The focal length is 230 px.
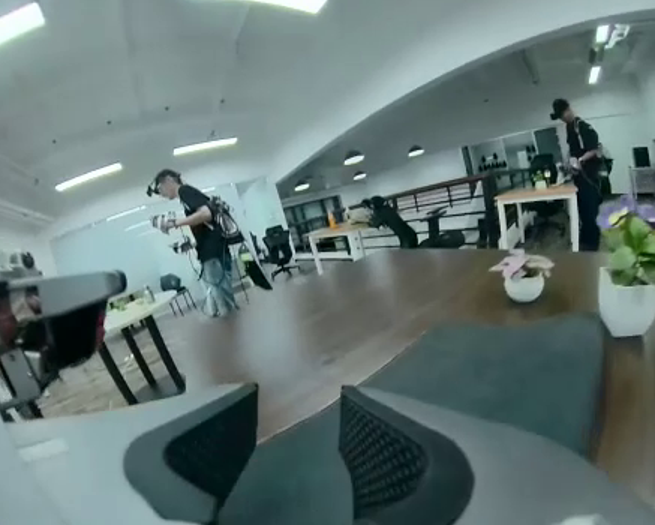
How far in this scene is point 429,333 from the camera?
1.064 ft

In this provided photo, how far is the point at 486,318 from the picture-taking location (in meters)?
0.310

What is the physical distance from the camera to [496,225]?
2.195m

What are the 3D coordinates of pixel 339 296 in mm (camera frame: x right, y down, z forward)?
(32, 88, 585)

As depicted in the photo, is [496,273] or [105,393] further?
[105,393]

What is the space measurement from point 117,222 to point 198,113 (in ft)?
8.441

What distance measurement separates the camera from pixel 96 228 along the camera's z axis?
2984 mm

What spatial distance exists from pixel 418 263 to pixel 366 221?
6.206 ft

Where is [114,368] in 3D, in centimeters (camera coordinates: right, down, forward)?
(-150.1, 74.9, 109.2)

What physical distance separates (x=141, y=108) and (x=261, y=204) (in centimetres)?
309.0

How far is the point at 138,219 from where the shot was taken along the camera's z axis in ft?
11.331

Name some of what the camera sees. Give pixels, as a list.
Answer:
- mat (522, 377)

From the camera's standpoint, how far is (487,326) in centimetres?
29.2

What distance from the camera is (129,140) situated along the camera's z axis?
9.510 feet

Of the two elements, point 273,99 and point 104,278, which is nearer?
point 104,278

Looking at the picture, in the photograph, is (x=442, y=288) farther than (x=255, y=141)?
No

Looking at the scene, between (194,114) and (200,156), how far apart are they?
0.960 metres

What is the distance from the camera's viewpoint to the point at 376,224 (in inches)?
90.28
